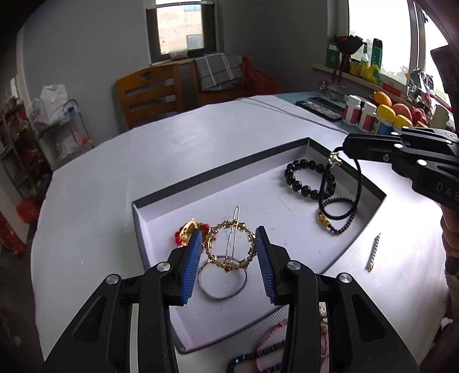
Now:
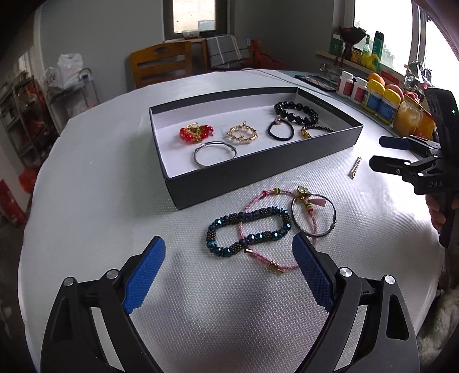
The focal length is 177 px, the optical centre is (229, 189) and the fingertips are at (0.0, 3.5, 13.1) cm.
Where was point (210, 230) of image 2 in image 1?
[229, 368]
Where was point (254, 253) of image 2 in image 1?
out of view
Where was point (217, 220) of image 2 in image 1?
[234, 360]
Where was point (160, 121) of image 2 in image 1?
[149, 213]
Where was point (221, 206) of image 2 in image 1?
[237, 344]
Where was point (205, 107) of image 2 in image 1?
[200, 189]
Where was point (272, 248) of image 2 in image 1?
out of view
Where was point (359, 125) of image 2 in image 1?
[382, 196]
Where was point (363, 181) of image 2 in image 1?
[381, 274]
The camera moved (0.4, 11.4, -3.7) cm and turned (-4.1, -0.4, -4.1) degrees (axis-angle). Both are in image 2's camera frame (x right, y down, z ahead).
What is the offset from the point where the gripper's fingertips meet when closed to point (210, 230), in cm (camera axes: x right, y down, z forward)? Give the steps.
Same point in image 1: (229, 368)
Lens distortion: too large to triangulate
Depth ≈ 14.0 cm
Right of the camera = (x - centre x) · depth / focal length = (210 - 229) · 14.0 / 177 = -1.5 cm
Down from the camera = (y - centre y) · depth / focal length = (230 - 189) · 14.0 / 177 = 3.2 cm
From the fingertips = (right, down, depth) - fingertips = (-1.5, 3.2, 14.0) - (0.0, 3.5, 13.1) = (-1.5, -0.3, 0.9) cm
Between the fingers? maybe
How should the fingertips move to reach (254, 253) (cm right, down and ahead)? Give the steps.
Same point in image 1: out of view, so can't triangulate
Depth ≈ 12.4 cm
Right of the camera ≈ 1.8 cm
Down from the camera ≈ 4.8 cm
From the fingertips = (right, down, depth) - fingertips = (1.8, 4.8, 12.4) - (0.0, 3.5, 13.1) = (1.8, 1.3, -0.7) cm
Between the fingers? maybe
